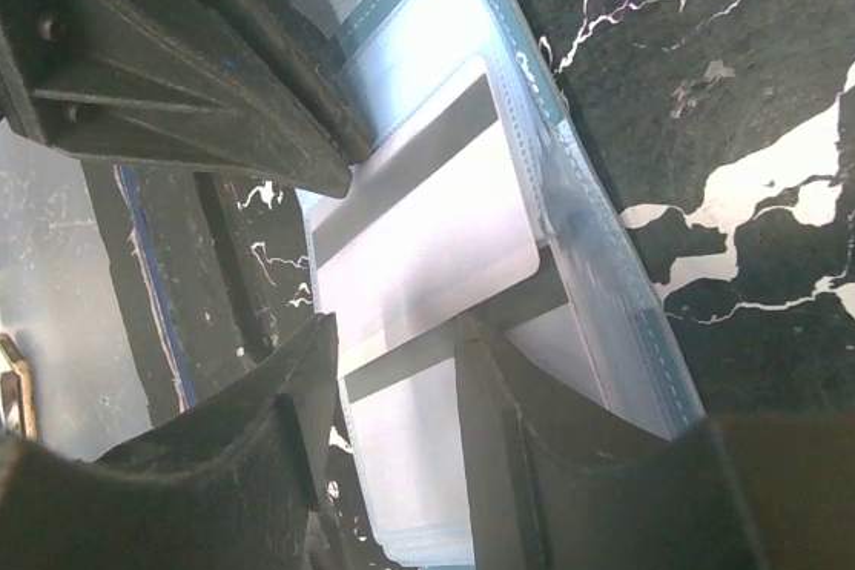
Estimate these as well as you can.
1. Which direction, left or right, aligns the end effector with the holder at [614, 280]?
Right.
